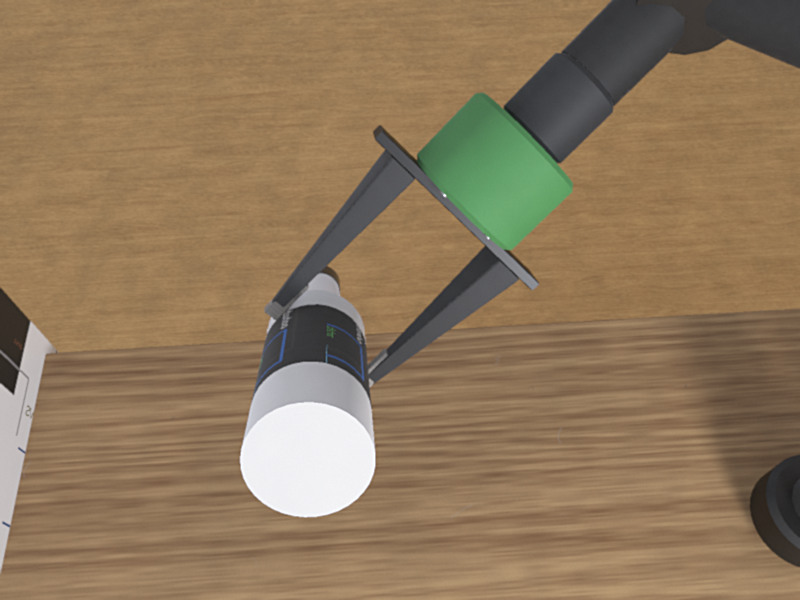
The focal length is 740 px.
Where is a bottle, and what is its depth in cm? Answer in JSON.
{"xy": [311, 407], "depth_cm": 32.2}
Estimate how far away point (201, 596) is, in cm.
47.9
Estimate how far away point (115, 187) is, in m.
1.461
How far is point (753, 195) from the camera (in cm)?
143.4
